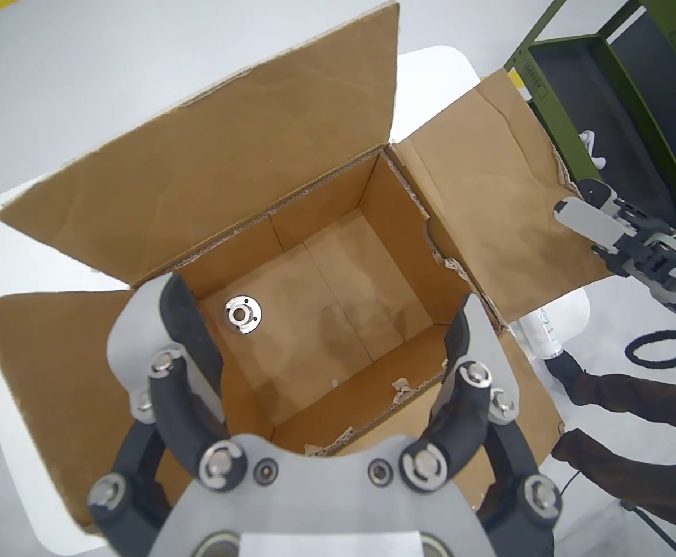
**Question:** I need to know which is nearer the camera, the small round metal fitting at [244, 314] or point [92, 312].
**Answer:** point [92, 312]

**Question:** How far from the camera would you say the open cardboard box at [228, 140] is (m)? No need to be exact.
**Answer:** approximately 0.19m

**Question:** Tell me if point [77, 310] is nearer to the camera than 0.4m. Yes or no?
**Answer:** yes

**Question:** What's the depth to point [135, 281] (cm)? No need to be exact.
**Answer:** approximately 25cm

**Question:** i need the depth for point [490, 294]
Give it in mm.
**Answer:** approximately 290mm

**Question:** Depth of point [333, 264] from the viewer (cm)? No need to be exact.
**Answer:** approximately 43cm

